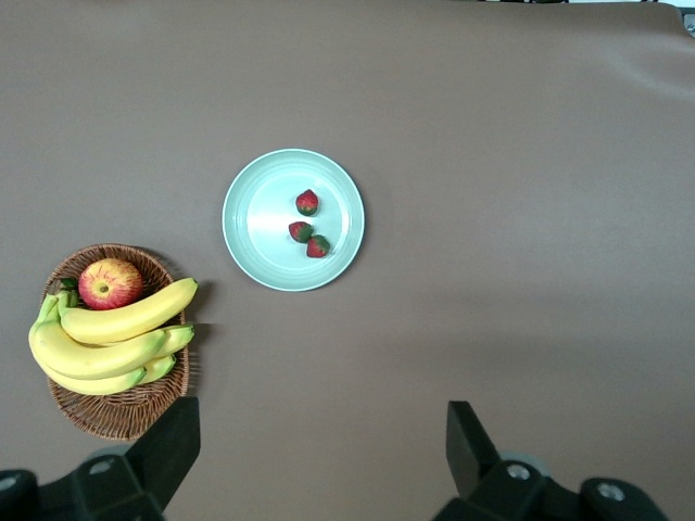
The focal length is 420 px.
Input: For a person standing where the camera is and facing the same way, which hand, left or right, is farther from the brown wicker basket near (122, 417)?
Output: right
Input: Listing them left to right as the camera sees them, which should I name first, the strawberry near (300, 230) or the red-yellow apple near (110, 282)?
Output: the red-yellow apple
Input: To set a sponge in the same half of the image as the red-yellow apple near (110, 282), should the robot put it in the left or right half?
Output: left
